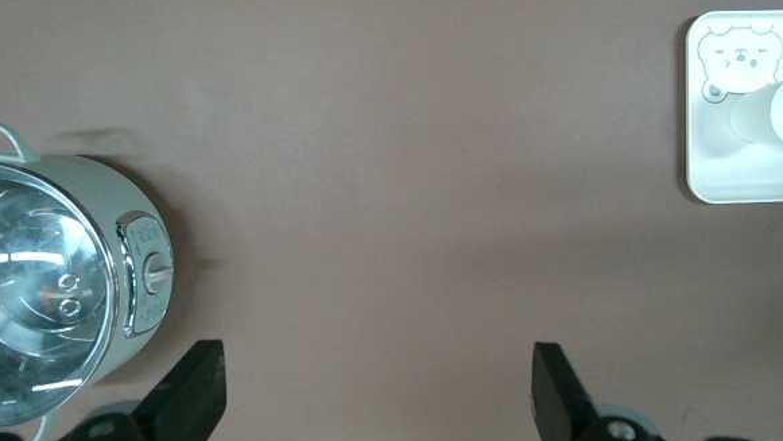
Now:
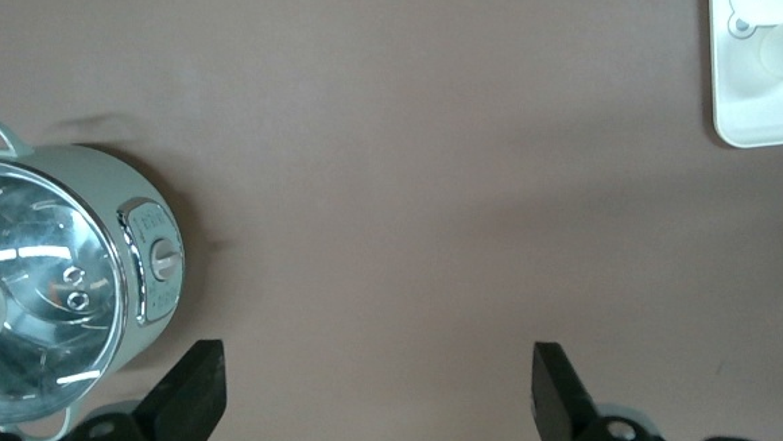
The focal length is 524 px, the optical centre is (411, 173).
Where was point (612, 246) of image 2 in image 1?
[587, 289]
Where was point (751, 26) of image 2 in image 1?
[722, 92]
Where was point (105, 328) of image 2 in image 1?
[86, 339]
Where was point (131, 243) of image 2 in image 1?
[127, 254]
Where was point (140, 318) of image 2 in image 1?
[127, 330]
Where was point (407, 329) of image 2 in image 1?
[386, 359]
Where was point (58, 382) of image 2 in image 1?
[35, 390]
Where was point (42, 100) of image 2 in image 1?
[49, 110]
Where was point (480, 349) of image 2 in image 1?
[456, 383]
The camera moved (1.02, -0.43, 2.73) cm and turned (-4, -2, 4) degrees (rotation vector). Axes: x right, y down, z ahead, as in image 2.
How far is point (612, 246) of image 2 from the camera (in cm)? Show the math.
In image 1: (587, 289)
Lens distortion: small
Corrected for the turn = (587, 289) rotated by (4, 2, -4) degrees = (612, 239)
Parallax in y = 239 − 246 = -7 px, too small to triangulate
Estimated depth ≈ 58.6 cm
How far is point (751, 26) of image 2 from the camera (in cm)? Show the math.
In image 1: (722, 92)
Lens distortion: small
Corrected for the turn = (722, 92) rotated by (4, 2, -4) degrees = (744, 29)
Parallax in x = 744 − 751 = -7 px, too small to triangulate
Estimated depth ≈ 55.7 cm
